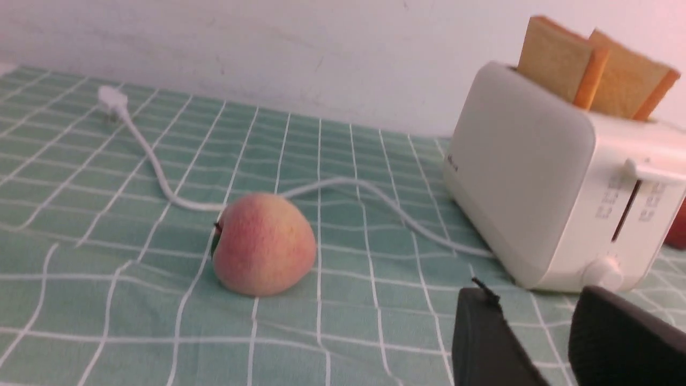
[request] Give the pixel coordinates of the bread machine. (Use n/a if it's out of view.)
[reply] (541, 177)
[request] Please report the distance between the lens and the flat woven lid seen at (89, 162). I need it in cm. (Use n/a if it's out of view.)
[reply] n/a
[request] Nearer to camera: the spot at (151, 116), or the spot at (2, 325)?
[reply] spot at (2, 325)
